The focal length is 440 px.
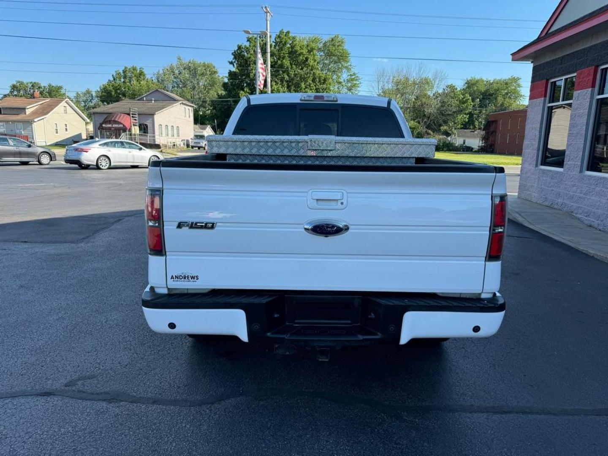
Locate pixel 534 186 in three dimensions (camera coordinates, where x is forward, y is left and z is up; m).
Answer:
(12.00, -6.31, 1.14)

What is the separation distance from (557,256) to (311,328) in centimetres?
601

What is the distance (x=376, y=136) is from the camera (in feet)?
17.0

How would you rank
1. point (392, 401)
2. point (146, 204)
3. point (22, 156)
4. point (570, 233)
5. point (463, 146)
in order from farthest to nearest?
1. point (463, 146)
2. point (22, 156)
3. point (570, 233)
4. point (392, 401)
5. point (146, 204)

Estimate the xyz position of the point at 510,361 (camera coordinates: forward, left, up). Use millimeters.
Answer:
(3707, -1746, -1128)

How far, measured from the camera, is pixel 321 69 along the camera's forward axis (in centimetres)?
7475

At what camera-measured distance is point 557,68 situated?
10820mm

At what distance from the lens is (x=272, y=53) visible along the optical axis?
4991 centimetres

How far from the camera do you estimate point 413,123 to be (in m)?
59.6

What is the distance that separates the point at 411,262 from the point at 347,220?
0.47 m

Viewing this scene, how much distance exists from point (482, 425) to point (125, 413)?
7.73 ft

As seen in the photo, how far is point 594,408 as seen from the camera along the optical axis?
3.05m

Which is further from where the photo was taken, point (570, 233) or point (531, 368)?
point (570, 233)

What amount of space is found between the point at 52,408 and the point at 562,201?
36.4 feet

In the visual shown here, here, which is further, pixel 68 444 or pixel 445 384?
pixel 445 384

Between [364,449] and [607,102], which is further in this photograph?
[607,102]

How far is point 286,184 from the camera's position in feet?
8.48

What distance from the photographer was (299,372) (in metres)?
3.49

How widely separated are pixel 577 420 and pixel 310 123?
12.5 feet

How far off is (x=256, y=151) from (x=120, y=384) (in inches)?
80.0

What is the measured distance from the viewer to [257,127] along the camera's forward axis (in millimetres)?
5164

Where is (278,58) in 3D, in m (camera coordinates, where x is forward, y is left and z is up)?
(50.25, 2.93, 19.50)

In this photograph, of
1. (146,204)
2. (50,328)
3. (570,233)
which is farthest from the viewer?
(570,233)
